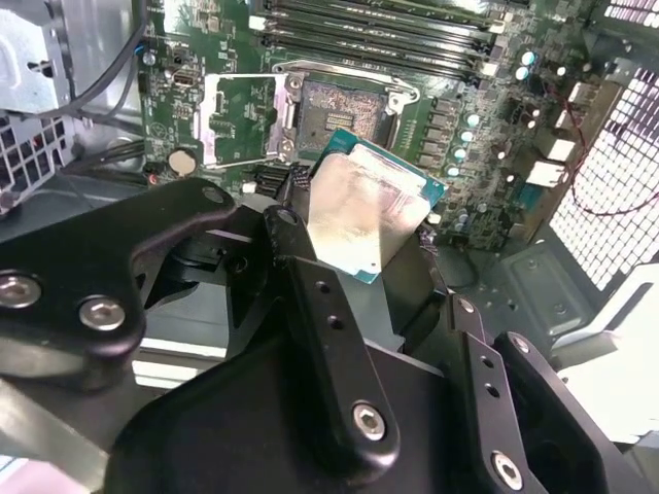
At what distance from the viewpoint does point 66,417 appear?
54mm

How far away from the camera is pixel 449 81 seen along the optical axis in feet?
0.910

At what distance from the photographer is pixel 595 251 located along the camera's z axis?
249 millimetres

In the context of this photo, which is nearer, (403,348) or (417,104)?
(403,348)

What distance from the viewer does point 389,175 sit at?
138 millimetres

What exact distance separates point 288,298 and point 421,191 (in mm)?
76

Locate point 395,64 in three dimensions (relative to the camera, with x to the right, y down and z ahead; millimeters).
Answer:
(46, -121, 271)

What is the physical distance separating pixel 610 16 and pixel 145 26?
27.9 cm

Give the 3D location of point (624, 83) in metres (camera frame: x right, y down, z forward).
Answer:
(0.179, -0.097, 0.243)

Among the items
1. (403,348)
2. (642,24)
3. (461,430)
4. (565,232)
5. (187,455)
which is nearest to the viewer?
(187,455)

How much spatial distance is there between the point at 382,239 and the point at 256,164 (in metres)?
0.191

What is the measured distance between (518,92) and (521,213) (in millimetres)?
98

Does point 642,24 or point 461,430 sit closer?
point 461,430

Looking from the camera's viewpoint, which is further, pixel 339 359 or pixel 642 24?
pixel 642 24

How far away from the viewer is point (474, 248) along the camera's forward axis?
0.357m

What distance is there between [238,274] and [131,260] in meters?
0.037

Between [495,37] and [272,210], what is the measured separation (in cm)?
22.4

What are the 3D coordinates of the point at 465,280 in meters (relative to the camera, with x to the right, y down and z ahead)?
(0.109, 0.028, 0.321)

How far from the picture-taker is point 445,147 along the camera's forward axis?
1.000 ft

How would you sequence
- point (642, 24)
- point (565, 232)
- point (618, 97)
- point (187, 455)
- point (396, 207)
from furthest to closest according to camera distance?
point (565, 232) → point (618, 97) → point (642, 24) → point (396, 207) → point (187, 455)

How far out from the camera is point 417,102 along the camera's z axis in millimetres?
286

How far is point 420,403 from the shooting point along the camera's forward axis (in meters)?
0.079

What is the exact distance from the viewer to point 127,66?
11.33 inches
